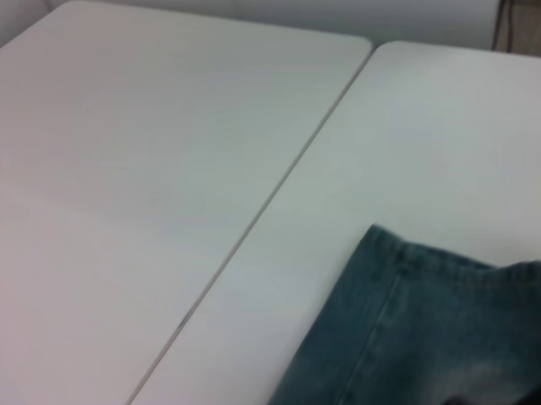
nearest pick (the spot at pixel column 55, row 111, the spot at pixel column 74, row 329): spot at pixel column 74, row 329
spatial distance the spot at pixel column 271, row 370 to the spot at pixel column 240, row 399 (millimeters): 33
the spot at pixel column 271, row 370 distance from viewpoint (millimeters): 447
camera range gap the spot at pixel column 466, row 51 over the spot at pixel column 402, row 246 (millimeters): 200
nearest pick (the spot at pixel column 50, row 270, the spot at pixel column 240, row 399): spot at pixel column 240, row 399
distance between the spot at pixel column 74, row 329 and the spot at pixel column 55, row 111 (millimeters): 372
